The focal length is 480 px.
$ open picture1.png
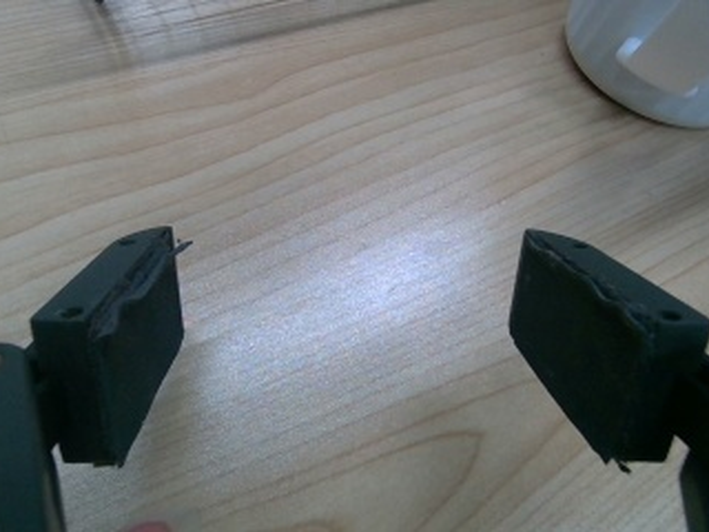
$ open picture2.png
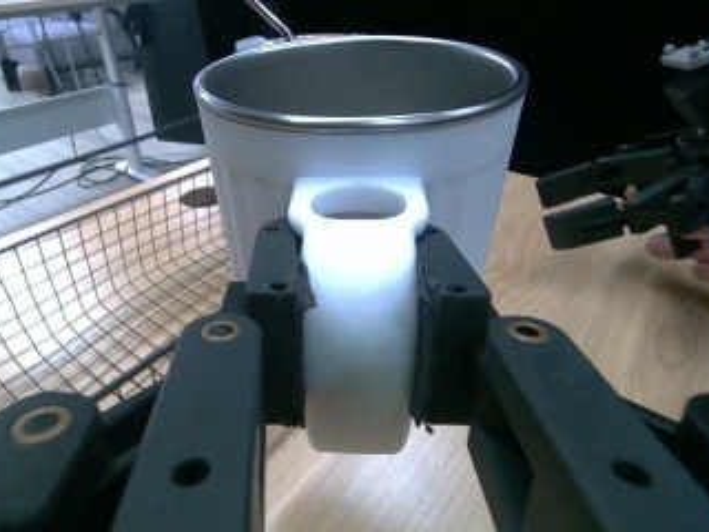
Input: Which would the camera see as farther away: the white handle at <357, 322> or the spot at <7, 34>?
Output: The spot at <7, 34>
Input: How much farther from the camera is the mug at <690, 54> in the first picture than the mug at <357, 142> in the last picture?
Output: 38 millimetres
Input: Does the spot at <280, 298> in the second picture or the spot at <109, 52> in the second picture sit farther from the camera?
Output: The spot at <109, 52> in the second picture
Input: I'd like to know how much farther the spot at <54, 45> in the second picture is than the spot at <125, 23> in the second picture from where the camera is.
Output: 326 millimetres
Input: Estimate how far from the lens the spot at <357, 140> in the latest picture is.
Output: 102 millimetres
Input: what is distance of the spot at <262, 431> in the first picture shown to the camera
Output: 110 millimetres
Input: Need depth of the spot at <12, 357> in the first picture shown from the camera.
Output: 65 millimetres
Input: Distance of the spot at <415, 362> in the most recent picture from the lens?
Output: 90 millimetres
